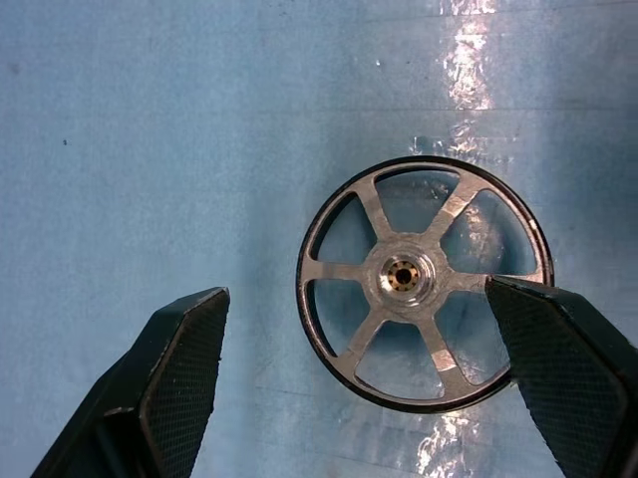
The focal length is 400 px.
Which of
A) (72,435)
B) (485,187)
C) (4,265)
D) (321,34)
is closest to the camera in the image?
(72,435)

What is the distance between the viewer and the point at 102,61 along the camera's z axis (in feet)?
0.653

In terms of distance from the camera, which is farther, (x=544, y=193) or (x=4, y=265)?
(x=4, y=265)

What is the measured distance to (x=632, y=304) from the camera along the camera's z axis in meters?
0.140

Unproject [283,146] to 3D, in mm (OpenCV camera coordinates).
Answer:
(-16, -42, 169)

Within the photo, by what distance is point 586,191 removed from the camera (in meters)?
0.142

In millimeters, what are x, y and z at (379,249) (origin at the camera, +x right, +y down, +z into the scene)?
(21, 2, 137)

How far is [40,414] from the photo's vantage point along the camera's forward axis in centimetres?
20.9

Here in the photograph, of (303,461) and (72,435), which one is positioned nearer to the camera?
(72,435)

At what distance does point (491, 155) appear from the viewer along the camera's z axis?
5.94 inches

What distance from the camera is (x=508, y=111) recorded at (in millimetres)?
148

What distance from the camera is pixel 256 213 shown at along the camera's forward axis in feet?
0.566

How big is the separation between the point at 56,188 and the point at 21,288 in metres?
0.058

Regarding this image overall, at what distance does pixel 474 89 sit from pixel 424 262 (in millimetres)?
74

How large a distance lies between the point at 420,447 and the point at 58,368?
0.608 feet

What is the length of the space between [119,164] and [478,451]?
8.17 inches

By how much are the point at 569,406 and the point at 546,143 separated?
0.352 feet

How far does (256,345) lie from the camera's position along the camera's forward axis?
0.584 feet

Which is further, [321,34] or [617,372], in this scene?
[321,34]

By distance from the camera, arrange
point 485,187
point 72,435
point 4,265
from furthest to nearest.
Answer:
point 4,265 > point 485,187 > point 72,435

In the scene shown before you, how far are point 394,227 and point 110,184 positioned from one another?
138mm

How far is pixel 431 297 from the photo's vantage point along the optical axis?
0.127 metres

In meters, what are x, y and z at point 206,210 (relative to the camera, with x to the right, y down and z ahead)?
(-0.051, -0.015, 0.178)
